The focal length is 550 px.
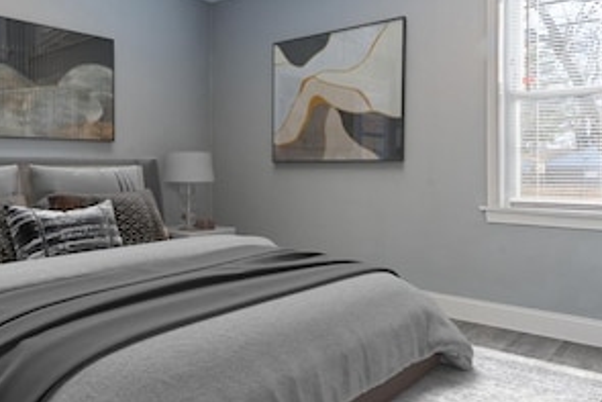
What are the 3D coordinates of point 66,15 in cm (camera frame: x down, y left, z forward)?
(-139, 175, 381)

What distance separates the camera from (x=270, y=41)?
15.9ft

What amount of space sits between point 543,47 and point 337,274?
2235 millimetres

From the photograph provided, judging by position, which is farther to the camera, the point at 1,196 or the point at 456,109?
the point at 456,109

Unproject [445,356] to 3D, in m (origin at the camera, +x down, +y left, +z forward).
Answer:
(0.76, -0.66, 3.03)

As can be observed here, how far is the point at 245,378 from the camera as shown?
5.46ft

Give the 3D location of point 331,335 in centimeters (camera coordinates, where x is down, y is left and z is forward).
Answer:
(48, -8, 211)

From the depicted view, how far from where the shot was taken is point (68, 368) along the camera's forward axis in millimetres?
1335

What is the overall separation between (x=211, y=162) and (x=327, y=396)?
3.15 meters

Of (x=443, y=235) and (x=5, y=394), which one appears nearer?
(x=5, y=394)

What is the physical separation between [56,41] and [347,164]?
2412mm

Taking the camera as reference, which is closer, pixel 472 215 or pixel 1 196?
pixel 1 196

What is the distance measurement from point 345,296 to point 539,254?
6.57ft

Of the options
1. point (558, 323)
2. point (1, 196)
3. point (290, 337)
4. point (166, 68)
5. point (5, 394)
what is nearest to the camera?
point (5, 394)

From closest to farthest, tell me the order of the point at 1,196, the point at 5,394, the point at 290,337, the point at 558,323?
the point at 5,394 → the point at 290,337 → the point at 1,196 → the point at 558,323

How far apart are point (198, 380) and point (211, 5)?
4.39 m

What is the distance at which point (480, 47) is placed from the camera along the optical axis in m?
3.99

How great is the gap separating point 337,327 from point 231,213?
3.11m

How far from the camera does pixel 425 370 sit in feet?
9.56

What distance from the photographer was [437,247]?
167 inches

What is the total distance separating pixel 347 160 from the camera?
4508mm

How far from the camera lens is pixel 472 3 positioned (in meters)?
4.01

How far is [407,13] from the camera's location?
4.23 m
